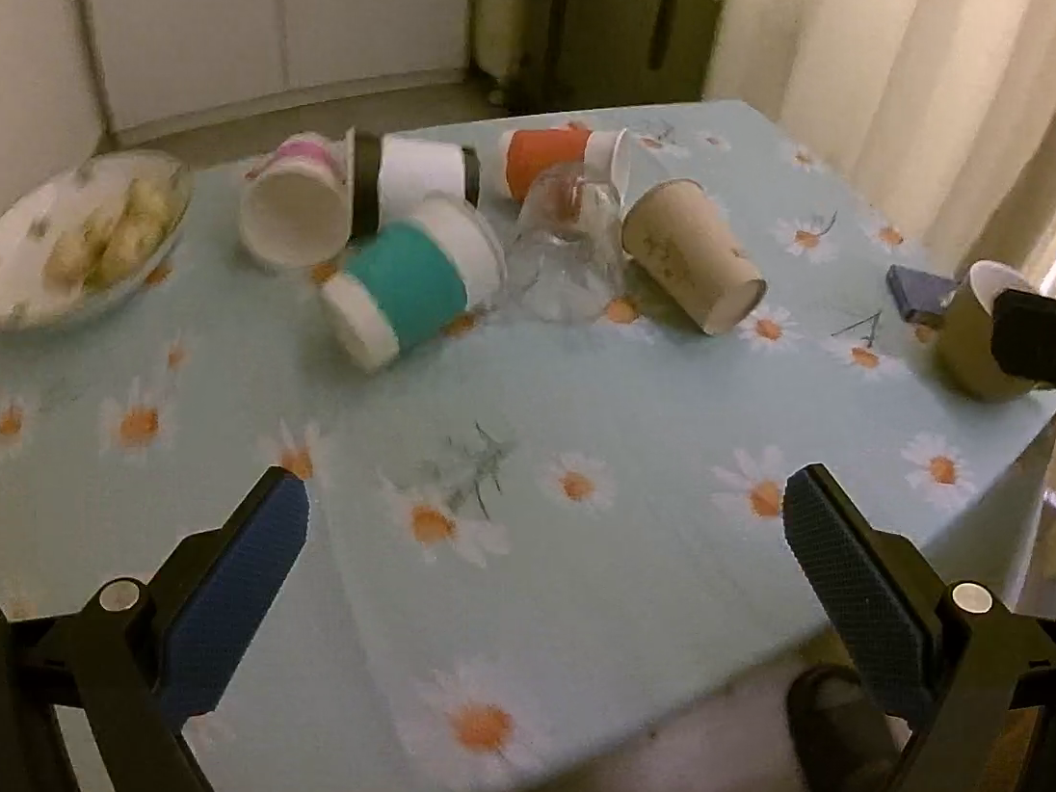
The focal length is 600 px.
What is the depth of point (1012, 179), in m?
0.689
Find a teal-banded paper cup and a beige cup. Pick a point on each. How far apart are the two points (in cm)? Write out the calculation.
Teal-banded paper cup: pixel (436, 265), depth ≈ 31.3 cm
Beige cup: pixel (677, 234), depth ≈ 36.2 cm
Gap across the image ≈ 14.2 cm
Depth gap = 36.2 - 31.3 = 4.9 cm
Straight-line distance = sqrt(gap across the image^2 + depth gap^2) = sqrt(14.2^2 + 4.9^2) = 15.0 cm
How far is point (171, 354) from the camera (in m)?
0.316
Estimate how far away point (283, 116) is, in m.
1.422
